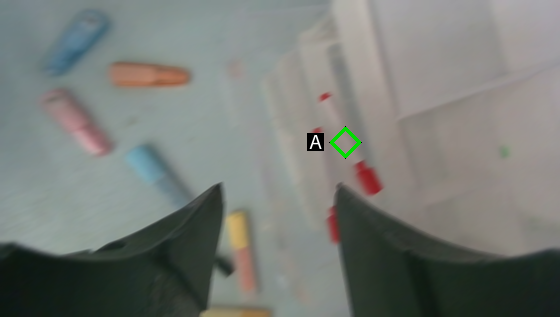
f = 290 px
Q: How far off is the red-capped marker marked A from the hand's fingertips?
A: Approx. 132 mm
